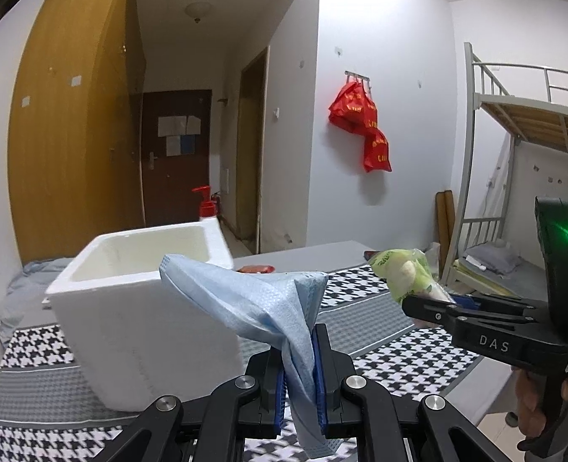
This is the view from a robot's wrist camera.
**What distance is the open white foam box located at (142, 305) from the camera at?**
17.9 cm

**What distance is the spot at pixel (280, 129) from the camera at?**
182.4 cm

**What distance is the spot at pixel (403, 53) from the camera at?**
151.6 cm

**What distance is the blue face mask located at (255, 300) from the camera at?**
9.1 cm

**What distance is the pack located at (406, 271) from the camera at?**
20.2 cm

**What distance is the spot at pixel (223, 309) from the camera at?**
8.7 cm

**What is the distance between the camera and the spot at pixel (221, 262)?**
21.1 cm

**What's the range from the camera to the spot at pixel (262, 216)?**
228.3 cm

